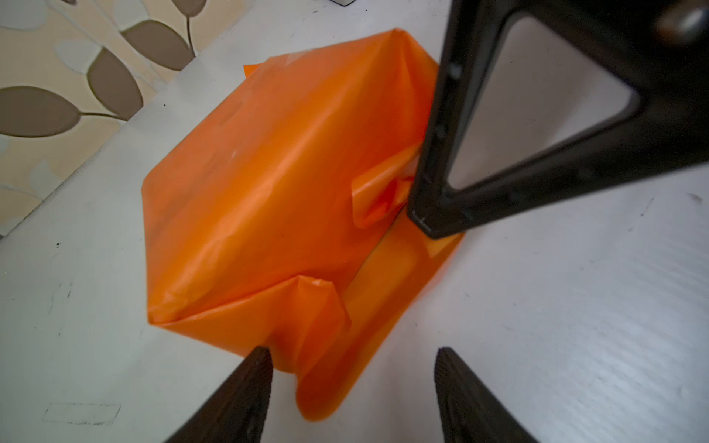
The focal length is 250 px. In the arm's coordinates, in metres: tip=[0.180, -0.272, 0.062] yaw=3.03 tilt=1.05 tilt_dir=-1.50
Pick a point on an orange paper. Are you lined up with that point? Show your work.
Orange paper: pixel (286, 263)
Where the gripper would land if it went straight down: (382, 367)
Error right in the image ~ -0.023 m
Error up in the image ~ 0.033 m
Image right, in the arm's axes = (cos(yaw), sin(yaw)) = (cos(3.03), sin(3.03)) = (-0.994, 0.111)
Image up, in the arm's axes = (-sin(yaw), cos(yaw)) = (-0.111, -0.994)
Move = error right * image right + error up * image up = -0.023 * (-0.994, 0.111) + 0.033 * (-0.111, -0.994) = (0.019, -0.035) m
Target = tip + move = (0.180, -0.272) + (0.019, -0.035) = (0.199, -0.307) m
Distance to move = sqrt(0.019**2 + (-0.035)**2) = 0.040 m
Lined up (within 0.02 m)? 0.040 >= 0.02, so no
